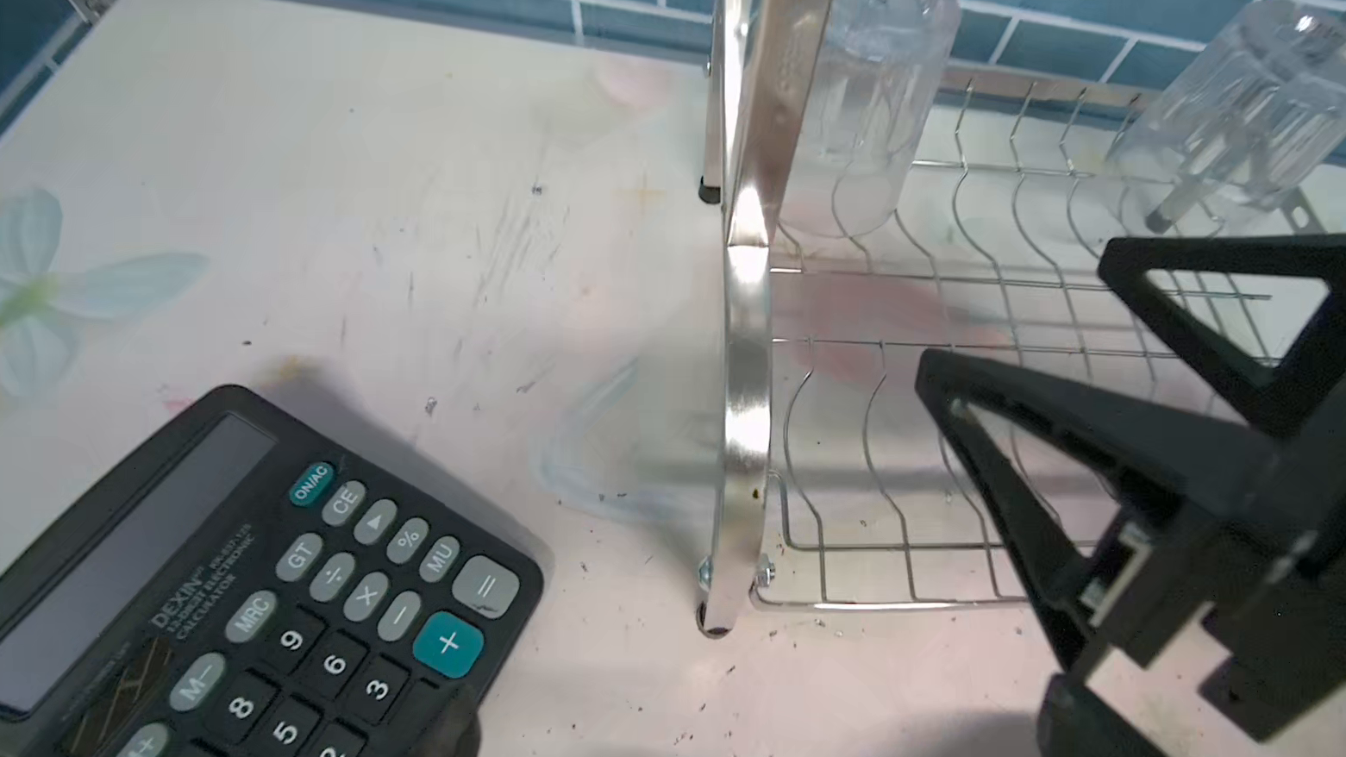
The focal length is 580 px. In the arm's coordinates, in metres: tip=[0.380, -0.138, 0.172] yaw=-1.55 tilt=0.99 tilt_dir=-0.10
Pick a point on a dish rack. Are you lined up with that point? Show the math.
Dish rack: pixel (842, 497)
Where the gripper would land if lowered vertically: (679, 718)
Gap right in the image ≈ 0.073 m
Gap up in the image ≈ 0.086 m
Image right, in the arm's axes = (cos(yaw), sin(yaw)) = (cos(-1.55), sin(-1.55)) = (0.021, -1.000)
Image up, in the arm's axes = (-sin(yaw), cos(yaw)) = (1.000, 0.021)
Move = gap right * image right + gap up * image up = 0.073 * (0.021, -1.000) + 0.086 * (1.000, 0.021) = (0.088, -0.071) m
Target = tip + move = (0.380, -0.138) + (0.088, -0.071) = (0.468, -0.209) m
Length of the move = sqrt(0.088^2 + (-0.071)^2) = 0.113 m
Lined up (within 0.02 m)? 0.113 >= 0.02, so no
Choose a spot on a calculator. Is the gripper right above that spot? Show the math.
Calculator: pixel (209, 659)
Where the gripper would land if lowered vertically: (679, 718)
Gap right in the image ≈ -0.163 m
Gap up in the image ≈ 0.017 m
Image right, in the arm's axes = (cos(yaw), sin(yaw)) = (cos(-1.55), sin(-1.55)) = (0.021, -1.000)
Image up, in the arm's axes = (-sin(yaw), cos(yaw)) = (1.000, 0.021)
Move = gap right * image right + gap up * image up = -0.163 * (0.021, -1.000) + 0.017 * (1.000, 0.021) = (0.014, 0.163) m
Target = tip + move = (0.380, -0.138) + (0.014, 0.163) = (0.394, 0.025) m
Length of the move = sqrt(0.014^2 + 0.163^2) = 0.164 m
Lined up (within 0.02 m)? 0.164 >= 0.02, so no
